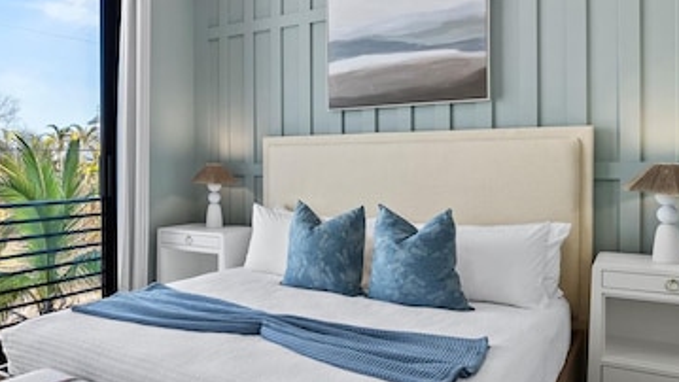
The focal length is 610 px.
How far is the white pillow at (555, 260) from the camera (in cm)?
266.9
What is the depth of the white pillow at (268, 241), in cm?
327.7
